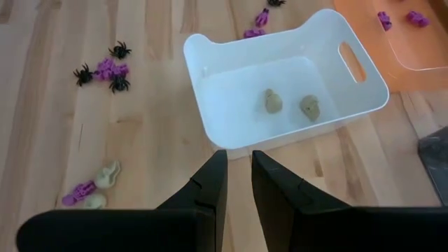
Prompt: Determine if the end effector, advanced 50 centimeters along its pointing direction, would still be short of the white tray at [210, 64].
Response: No.

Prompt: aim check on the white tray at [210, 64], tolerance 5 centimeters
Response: Yes.

